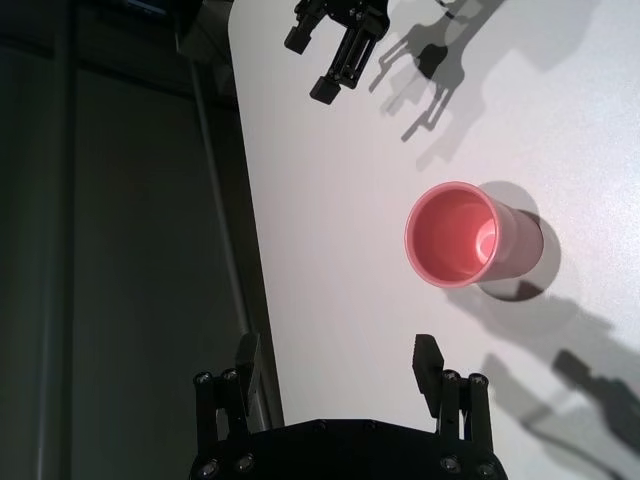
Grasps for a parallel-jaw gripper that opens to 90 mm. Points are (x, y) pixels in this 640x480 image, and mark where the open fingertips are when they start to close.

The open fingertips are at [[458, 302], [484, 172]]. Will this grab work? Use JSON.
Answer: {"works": true}

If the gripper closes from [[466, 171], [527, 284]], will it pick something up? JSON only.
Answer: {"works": true}

